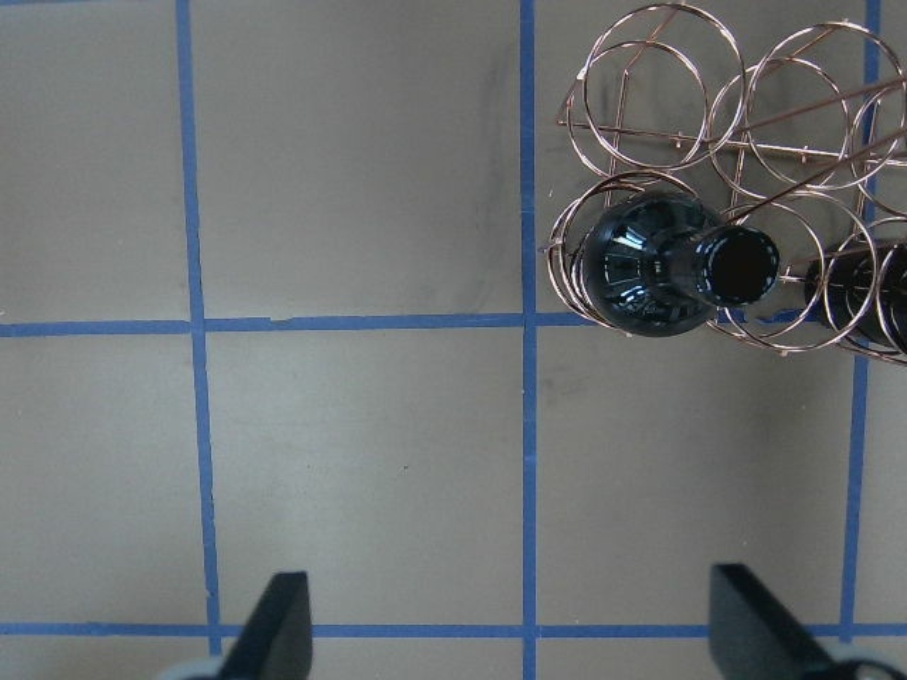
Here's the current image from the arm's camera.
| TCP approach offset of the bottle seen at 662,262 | 12.6 cm |
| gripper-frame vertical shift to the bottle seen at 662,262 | Up by 7.7 cm |
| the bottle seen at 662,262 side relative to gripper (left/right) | Right |
